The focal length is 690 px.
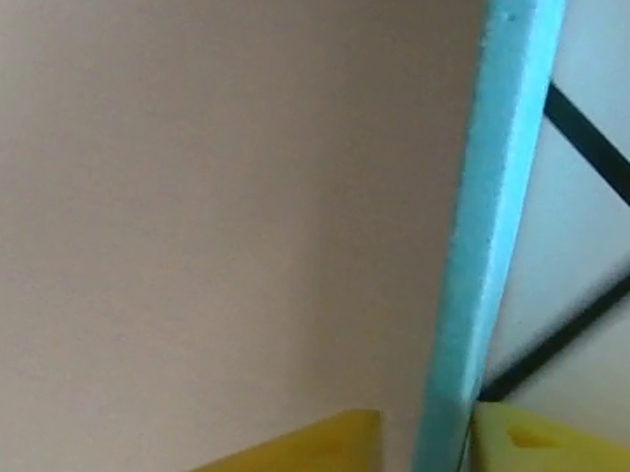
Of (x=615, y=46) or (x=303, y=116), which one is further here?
(x=303, y=116)

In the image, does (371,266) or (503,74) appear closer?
(503,74)

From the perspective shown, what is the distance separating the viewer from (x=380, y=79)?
10.1 cm

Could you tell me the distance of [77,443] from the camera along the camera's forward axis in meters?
0.14

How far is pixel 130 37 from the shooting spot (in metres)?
0.12

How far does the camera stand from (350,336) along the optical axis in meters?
0.11

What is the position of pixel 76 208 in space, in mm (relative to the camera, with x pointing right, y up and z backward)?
(-44, 5, -135)

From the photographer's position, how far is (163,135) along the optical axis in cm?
12.3

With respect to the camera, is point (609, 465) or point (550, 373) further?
point (550, 373)

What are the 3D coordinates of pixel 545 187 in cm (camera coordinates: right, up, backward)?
(3.1, 0.6, -9.1)

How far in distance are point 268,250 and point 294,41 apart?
0.111ft

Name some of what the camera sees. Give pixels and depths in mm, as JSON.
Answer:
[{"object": "low cyan wall", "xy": [508, 114], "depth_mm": 68}]

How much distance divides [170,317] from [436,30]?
67mm

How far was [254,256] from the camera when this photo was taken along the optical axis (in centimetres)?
11.6

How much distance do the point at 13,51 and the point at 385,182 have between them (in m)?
0.08

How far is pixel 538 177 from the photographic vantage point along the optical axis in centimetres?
9.1

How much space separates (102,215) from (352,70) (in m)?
0.06

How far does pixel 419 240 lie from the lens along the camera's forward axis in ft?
0.33
